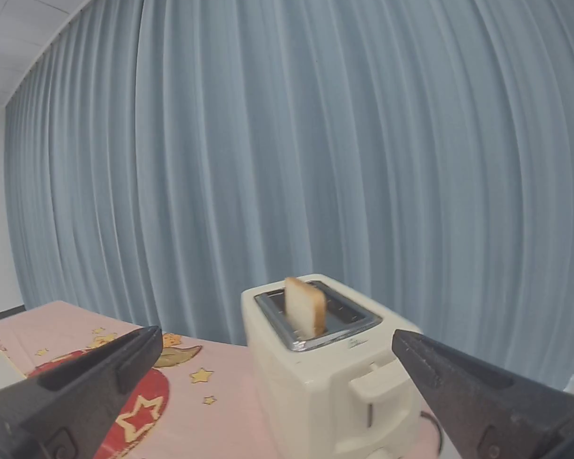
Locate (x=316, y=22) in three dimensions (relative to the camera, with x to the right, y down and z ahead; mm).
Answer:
(129, -833, 785)

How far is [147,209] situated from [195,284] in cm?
42.7

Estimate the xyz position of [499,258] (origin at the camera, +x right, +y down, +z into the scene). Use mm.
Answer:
(777, 121, 728)

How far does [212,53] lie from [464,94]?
102.5 cm

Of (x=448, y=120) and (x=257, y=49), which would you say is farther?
(x=257, y=49)

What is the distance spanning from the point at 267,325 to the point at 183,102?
110.0 centimetres

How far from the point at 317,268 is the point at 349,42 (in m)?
0.852

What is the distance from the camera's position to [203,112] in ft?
3.022

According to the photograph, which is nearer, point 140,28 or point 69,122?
point 140,28

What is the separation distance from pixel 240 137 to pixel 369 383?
2.990 feet

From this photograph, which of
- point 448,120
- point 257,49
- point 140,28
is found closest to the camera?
point 448,120

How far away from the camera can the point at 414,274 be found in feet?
2.729

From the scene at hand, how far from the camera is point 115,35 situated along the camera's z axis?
40.55 inches

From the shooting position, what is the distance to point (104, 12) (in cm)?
105.4

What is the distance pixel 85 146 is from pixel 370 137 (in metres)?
1.640

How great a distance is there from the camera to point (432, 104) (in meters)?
0.707

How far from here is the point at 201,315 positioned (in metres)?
1.085

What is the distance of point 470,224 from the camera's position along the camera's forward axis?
0.741 m

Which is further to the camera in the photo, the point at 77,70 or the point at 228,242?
the point at 77,70

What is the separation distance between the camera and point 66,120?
125.3cm

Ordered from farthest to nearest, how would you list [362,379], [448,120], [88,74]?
1. [88,74]
2. [448,120]
3. [362,379]

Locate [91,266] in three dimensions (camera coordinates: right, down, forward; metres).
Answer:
(-1.280, 0.269, 1.331)

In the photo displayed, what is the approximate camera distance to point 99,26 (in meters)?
1.073
